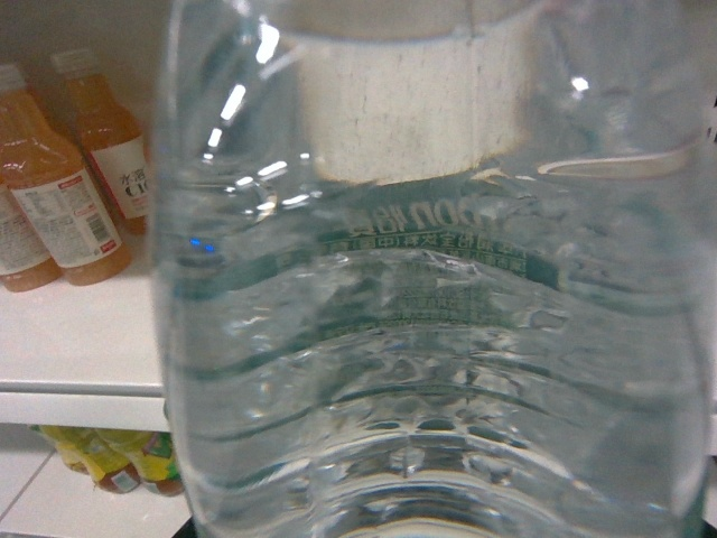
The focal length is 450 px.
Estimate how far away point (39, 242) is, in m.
0.455
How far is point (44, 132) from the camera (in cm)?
40.1
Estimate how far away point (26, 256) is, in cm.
45.0
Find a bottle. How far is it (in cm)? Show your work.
Position in the image: (46, 176)
Opposite edges: (14, 197), (81, 156)
Span in pixels = √((81 - 14)² + (197 - 156)²) = 79 px
Physical span ≈ 6.8 cm
Distance from the camera = focal length × physical span / span in pixels = 450 × 6.8 / 79 = 38.7 cm
